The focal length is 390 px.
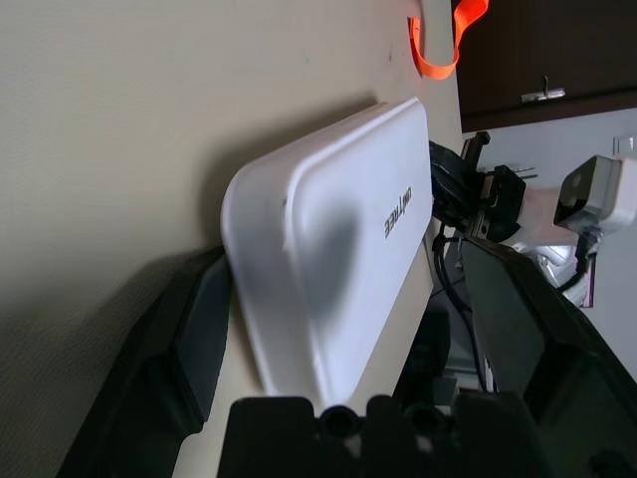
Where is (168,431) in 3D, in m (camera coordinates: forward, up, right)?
(0.082, -0.040, -0.032)

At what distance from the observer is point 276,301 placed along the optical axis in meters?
0.117

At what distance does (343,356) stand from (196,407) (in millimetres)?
61

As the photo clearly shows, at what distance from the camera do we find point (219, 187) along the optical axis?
5.24 inches

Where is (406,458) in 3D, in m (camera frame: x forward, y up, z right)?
(0.058, -0.032, 0.013)

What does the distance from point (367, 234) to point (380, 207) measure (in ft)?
0.069

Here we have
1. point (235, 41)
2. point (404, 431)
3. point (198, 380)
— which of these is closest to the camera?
point (404, 431)

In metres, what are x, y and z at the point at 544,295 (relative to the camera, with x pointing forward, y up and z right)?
(0.087, -0.012, 0.050)

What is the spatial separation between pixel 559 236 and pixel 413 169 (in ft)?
0.493

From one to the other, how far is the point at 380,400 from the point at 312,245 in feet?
0.179

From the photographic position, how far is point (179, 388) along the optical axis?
0.081 metres

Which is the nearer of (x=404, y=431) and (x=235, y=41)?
(x=404, y=431)

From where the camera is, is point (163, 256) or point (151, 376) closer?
point (151, 376)

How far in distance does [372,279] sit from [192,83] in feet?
0.327

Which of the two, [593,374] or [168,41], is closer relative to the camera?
[593,374]

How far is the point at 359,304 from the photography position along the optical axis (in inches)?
5.93

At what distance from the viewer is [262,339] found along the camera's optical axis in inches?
5.04

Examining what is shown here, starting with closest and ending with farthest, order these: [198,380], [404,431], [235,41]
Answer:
[404,431] → [198,380] → [235,41]

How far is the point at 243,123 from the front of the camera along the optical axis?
143mm

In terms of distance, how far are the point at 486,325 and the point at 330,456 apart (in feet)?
0.209

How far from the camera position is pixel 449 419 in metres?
0.064

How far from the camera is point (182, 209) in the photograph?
0.387 ft

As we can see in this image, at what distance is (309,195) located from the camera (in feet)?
0.369
